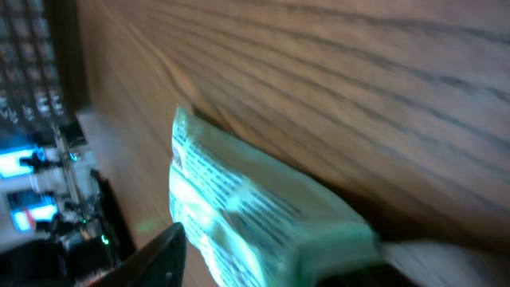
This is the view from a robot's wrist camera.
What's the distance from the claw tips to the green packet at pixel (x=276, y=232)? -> About 1.8 centimeters from the green packet at pixel (x=276, y=232).
